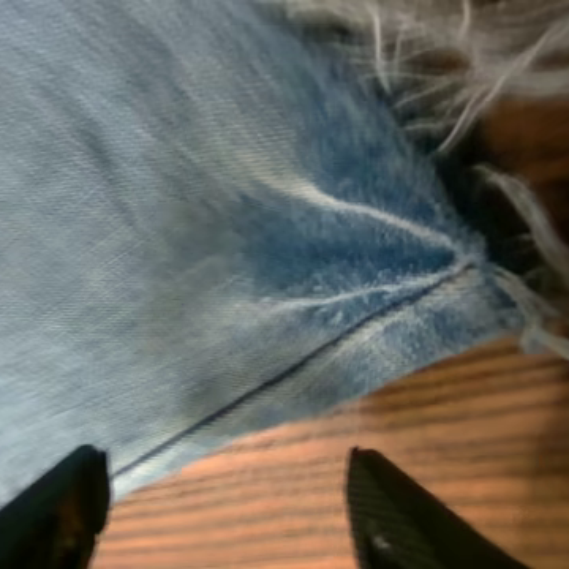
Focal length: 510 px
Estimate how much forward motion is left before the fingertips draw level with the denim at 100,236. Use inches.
Roughly 0.7 inches.
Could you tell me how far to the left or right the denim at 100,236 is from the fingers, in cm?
Left 2.3 centimetres.
